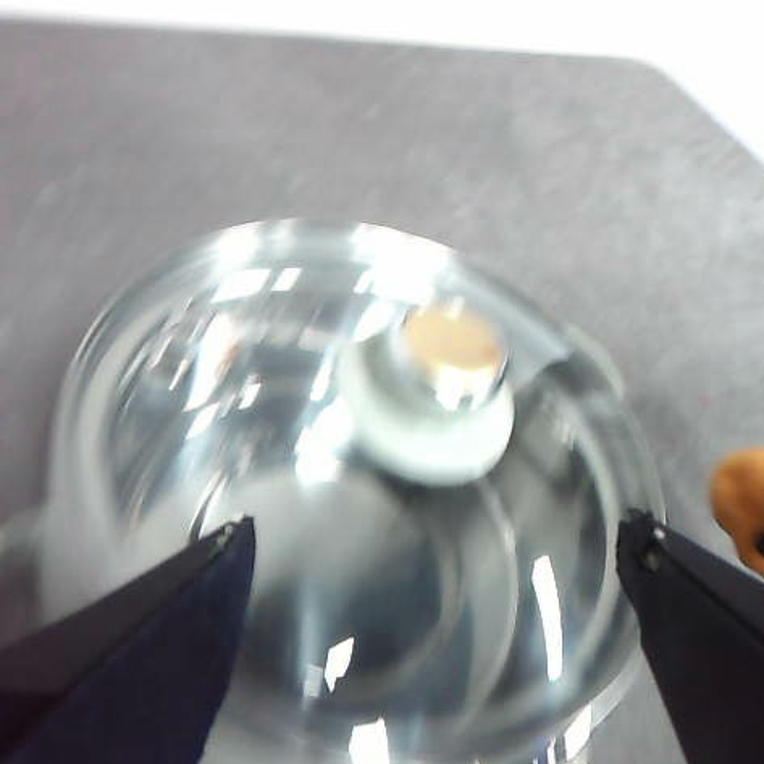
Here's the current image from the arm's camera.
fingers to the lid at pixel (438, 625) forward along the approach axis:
0.190 meters
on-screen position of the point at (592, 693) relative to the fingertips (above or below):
below
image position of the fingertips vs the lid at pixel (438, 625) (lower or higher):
higher
